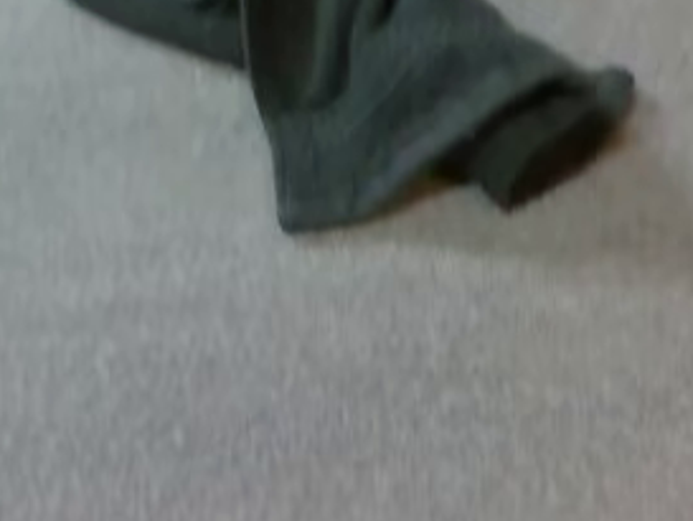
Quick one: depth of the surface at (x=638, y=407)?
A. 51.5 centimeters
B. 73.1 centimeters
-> A
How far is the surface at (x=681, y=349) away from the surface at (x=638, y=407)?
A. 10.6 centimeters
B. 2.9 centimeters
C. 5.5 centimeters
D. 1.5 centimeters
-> B
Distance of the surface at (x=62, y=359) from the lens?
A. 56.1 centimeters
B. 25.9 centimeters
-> A
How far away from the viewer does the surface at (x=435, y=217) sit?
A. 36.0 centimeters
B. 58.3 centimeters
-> B
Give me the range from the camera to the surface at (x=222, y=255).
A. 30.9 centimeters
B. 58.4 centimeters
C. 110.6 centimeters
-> B
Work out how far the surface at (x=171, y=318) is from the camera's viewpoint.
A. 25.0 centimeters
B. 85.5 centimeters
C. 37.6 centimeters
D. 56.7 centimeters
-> D
